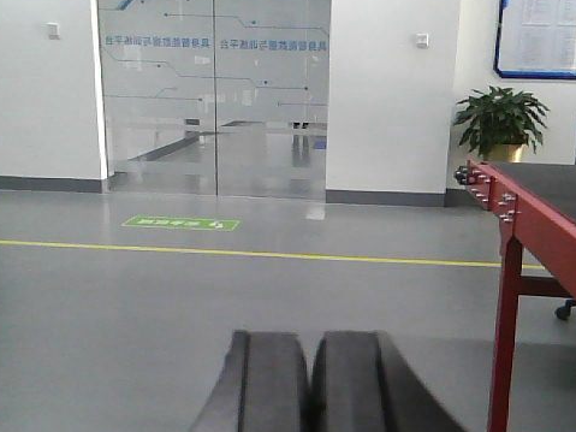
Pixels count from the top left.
**Question:** From where this photo was taken, how far away is the red-framed table near (551, 226), in m? Return JSON.
**Answer:** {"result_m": 1.10}

**Question:** What depth does the camera see the point at (140, 308) at, in m? Return JSON.
**Answer:** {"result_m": 2.52}

**Question:** Distance between the point at (140, 308) and the red-framed table near (551, 226) please
[m] Return JSON.
**Answer:** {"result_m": 1.84}

**Question:** How far from the camera would you say the point at (83, 339) is, in m? Return JSON.
**Answer:** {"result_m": 2.23}

